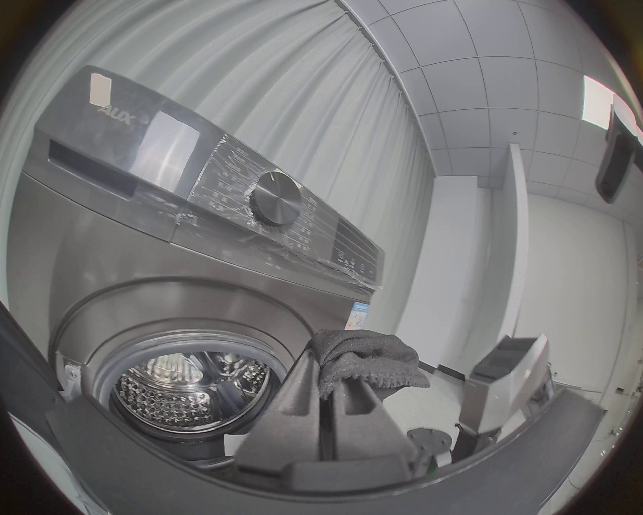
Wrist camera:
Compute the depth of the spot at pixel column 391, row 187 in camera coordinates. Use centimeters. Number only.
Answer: 144.1
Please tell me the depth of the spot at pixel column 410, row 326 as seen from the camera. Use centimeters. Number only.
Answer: 213.7
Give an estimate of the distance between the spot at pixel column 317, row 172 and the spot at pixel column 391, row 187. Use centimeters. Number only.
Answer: 87.7
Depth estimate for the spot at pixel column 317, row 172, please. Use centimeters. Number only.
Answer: 88.4
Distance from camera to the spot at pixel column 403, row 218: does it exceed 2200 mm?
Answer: no
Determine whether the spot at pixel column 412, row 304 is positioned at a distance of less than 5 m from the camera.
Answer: yes
